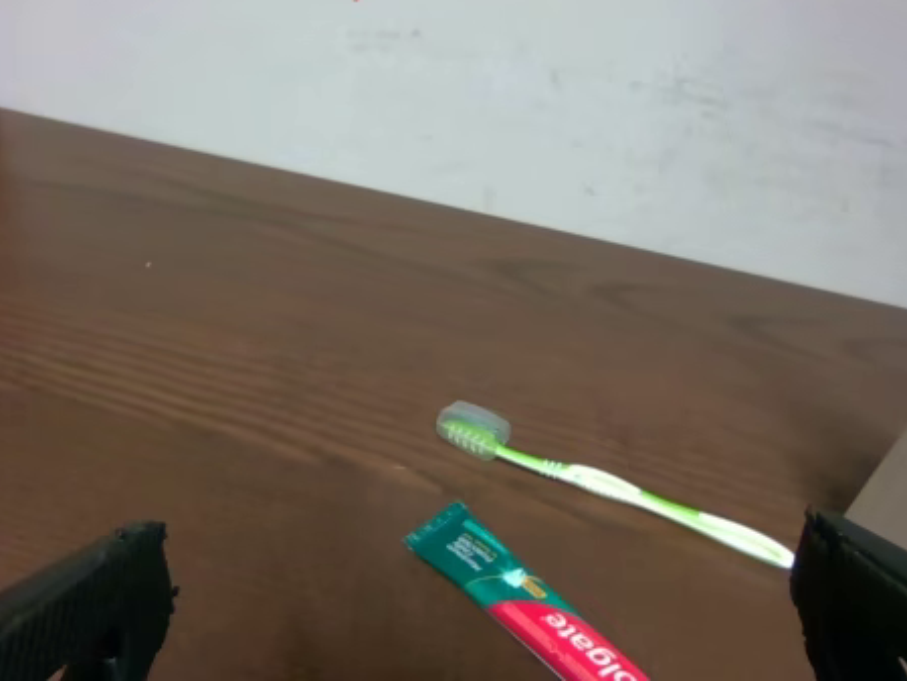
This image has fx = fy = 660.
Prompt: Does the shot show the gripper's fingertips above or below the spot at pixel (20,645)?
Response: Above

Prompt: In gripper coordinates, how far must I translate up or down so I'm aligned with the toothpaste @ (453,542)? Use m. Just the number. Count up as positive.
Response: -0.145

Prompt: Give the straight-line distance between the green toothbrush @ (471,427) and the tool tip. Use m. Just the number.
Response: 0.260

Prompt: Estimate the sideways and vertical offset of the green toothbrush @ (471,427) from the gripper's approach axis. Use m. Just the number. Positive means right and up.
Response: 0.002, -0.137

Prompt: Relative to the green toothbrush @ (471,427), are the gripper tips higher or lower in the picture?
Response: Lower

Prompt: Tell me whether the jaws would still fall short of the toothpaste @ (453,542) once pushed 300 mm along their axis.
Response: Nope

